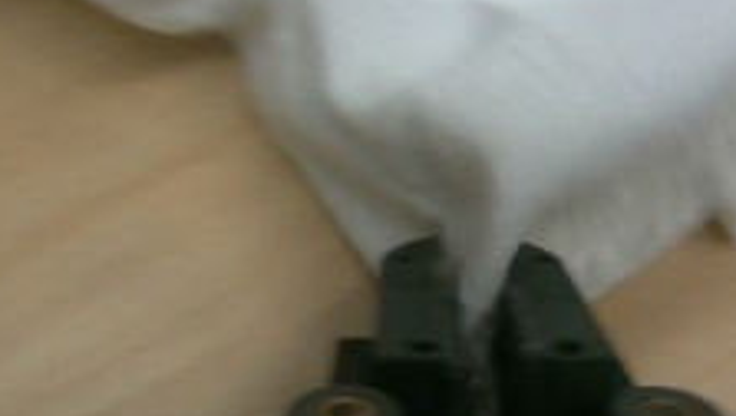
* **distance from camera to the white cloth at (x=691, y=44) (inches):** 5.1
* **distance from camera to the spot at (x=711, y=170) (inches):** 4.9
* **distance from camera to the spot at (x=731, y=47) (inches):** 5.1
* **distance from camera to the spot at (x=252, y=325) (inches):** 4.9
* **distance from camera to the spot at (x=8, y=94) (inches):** 5.8
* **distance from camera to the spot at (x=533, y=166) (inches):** 4.2
